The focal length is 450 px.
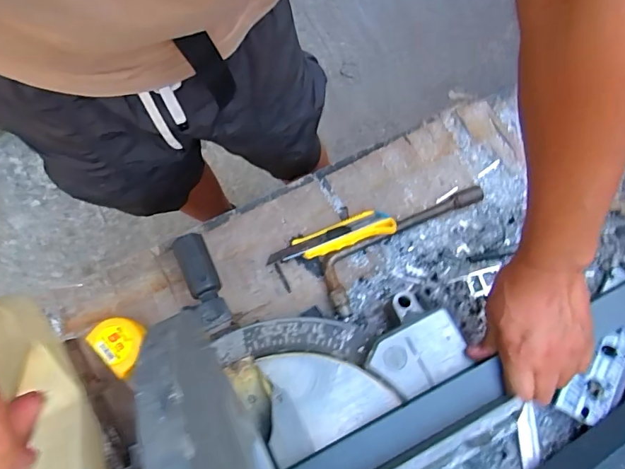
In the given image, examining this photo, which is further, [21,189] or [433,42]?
[433,42]

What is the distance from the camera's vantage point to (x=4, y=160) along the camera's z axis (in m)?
1.418

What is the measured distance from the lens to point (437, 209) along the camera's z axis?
61.3 centimetres

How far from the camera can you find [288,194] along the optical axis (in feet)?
2.040

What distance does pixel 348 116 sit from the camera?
1453 mm

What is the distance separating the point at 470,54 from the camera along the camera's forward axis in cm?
151.3

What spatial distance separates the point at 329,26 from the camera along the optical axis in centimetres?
151.2

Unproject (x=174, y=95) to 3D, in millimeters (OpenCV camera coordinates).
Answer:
(-170, -173, 568)

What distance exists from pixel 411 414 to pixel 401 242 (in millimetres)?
227

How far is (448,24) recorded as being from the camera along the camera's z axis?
156.0 centimetres

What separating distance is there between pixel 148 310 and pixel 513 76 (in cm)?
138.0

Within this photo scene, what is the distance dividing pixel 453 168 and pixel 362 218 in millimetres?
162

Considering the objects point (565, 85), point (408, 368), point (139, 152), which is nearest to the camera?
point (565, 85)

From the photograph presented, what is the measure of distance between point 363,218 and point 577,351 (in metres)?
0.287

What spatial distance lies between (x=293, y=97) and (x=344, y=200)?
20.1cm

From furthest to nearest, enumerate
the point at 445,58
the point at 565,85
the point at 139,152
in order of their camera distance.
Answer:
the point at 445,58 > the point at 139,152 > the point at 565,85

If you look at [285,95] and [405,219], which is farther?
[285,95]

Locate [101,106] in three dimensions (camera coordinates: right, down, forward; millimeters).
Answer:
(-254, -154, 553)

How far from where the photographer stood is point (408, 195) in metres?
0.624

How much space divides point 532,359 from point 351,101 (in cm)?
117.8

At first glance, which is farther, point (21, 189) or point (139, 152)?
point (21, 189)

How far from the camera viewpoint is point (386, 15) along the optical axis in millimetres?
1580

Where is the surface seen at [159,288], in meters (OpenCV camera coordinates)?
(-0.197, 0.070, 0.586)
